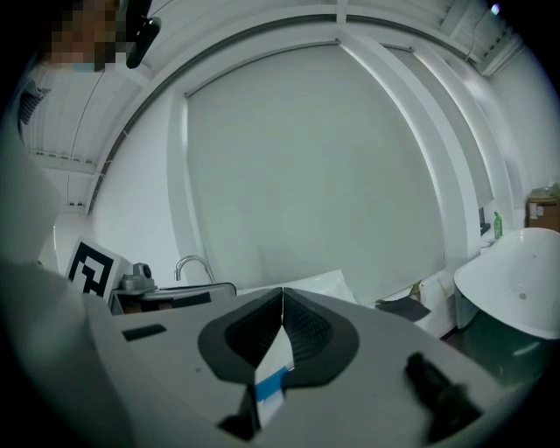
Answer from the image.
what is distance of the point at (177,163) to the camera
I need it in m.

The depth of the point at (177,163) is 0.748 m.

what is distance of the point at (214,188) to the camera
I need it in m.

The depth of the point at (214,188) is 0.786 m.

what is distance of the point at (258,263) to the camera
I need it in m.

The depth of the point at (258,263) is 0.750 m.

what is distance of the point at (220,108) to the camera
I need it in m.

The depth of the point at (220,108) is 0.766 m.

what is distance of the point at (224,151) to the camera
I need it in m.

The depth of the point at (224,151) is 0.766 m.

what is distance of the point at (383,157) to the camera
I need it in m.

The depth of the point at (383,157) is 0.600 m.

